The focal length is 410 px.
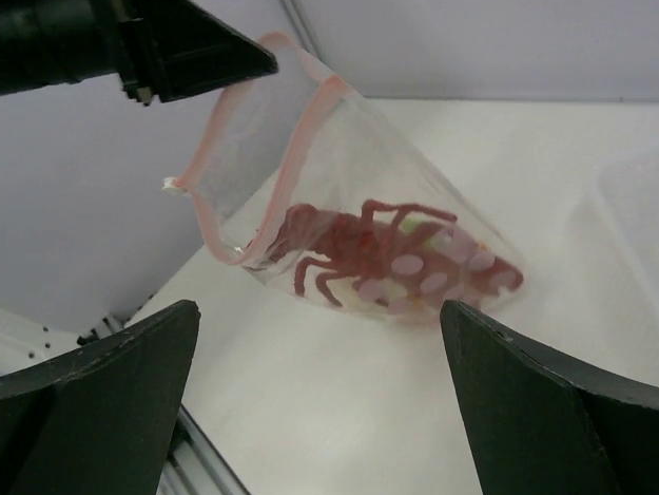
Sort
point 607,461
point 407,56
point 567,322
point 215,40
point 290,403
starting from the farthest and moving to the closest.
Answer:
1. point 407,56
2. point 290,403
3. point 567,322
4. point 215,40
5. point 607,461

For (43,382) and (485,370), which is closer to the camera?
(43,382)

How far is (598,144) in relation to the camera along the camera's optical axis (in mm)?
556

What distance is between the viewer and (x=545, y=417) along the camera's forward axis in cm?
7.9

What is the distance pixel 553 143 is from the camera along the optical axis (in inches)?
23.39

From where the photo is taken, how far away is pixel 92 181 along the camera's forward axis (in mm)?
748

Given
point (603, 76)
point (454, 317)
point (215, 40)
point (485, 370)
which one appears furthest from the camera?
point (603, 76)

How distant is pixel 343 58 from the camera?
93.3 cm

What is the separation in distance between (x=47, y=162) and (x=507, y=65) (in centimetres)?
79.3

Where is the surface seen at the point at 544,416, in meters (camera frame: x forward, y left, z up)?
(0.079, -0.042, -0.033)

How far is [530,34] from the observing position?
2.043 feet

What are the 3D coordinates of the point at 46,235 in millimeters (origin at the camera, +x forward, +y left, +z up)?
(723, 501, 20)

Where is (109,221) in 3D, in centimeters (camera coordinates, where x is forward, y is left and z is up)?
(78.6, 42.2, 5.0)

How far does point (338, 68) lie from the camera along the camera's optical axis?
38.02 inches

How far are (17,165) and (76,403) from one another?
77.1cm

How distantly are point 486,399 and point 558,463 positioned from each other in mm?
34

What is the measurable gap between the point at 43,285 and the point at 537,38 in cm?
92.7

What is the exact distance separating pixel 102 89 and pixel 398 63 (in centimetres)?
55.9

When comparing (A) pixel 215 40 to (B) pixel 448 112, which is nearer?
(A) pixel 215 40

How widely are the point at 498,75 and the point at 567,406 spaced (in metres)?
0.760

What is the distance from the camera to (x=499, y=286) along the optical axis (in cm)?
42.3

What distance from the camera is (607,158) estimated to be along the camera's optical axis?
20.98 inches

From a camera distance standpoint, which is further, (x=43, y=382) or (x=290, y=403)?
(x=290, y=403)
